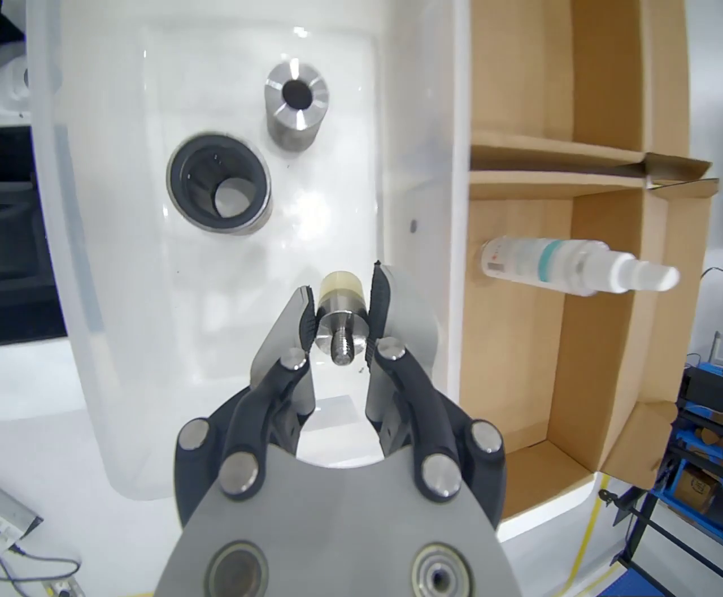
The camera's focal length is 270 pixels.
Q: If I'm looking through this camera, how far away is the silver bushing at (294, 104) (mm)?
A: 159 millimeters
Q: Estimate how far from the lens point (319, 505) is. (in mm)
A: 53 millimeters
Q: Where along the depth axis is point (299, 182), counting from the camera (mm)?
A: 215 millimeters
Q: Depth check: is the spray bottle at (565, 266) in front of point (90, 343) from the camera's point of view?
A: no
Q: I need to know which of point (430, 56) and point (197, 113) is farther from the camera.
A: point (197, 113)
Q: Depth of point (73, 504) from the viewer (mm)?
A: 429 millimeters
